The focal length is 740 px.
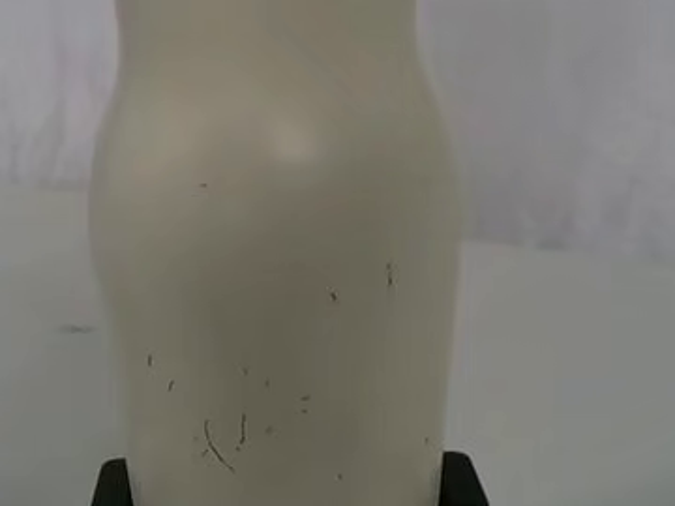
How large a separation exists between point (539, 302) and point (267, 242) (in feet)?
1.091

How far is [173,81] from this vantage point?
108 millimetres

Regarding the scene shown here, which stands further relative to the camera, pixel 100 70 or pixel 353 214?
pixel 100 70

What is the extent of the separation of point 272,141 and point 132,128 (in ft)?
0.076

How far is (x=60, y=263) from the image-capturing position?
0.453 metres

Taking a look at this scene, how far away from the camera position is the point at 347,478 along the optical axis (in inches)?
5.29

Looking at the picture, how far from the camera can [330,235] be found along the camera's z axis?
4.44 inches

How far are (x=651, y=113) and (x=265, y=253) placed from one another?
425 mm

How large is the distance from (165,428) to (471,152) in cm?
41.4

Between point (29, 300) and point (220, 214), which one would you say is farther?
point (29, 300)

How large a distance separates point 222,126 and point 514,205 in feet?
1.437

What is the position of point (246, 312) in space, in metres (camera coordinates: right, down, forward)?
(-0.014, 0.009, 0.116)

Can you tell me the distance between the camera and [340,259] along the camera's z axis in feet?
0.377

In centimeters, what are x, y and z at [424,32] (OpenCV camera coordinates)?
(5.6, -14.3, 48.5)

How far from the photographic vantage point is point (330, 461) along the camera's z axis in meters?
0.131

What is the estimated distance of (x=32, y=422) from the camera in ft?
1.043

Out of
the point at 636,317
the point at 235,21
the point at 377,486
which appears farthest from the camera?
the point at 636,317

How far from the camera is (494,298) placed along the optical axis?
42.3cm

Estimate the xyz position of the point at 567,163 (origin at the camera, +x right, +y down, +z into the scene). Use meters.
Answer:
(0.149, -0.059, 0.501)

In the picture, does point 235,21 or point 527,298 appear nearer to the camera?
point 235,21

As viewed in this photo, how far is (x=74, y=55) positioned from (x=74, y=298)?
24.5 centimetres

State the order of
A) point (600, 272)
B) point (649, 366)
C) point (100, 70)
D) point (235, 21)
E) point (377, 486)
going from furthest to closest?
point (100, 70)
point (600, 272)
point (649, 366)
point (377, 486)
point (235, 21)

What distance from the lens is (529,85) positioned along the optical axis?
485 mm
